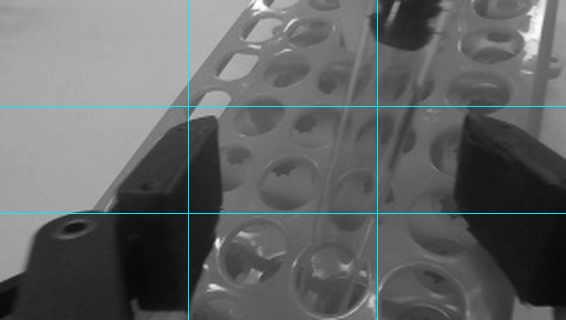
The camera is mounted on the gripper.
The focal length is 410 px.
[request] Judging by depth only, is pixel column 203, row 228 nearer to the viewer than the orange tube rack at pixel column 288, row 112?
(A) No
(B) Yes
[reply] (B) Yes
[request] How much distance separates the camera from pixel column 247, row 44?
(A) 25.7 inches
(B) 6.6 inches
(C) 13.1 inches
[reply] (B) 6.6 inches
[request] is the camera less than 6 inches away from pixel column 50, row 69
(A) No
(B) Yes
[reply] (A) No
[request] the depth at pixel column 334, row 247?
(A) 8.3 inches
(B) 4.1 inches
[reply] (B) 4.1 inches
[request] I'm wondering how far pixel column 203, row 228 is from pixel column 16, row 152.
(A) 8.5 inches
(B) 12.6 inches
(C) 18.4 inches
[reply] (A) 8.5 inches
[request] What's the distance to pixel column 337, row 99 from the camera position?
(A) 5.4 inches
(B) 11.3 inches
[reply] (A) 5.4 inches
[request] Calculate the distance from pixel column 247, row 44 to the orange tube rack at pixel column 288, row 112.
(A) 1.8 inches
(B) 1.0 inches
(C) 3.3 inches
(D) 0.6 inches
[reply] (A) 1.8 inches
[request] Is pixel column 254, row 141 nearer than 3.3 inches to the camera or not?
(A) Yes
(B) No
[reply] (B) No
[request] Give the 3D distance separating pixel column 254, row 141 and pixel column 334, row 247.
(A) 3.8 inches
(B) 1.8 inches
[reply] (B) 1.8 inches
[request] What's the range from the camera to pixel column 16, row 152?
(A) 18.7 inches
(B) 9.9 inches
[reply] (B) 9.9 inches
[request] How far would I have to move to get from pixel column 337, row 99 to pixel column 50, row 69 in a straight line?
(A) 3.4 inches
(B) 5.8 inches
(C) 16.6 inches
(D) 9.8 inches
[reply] (D) 9.8 inches
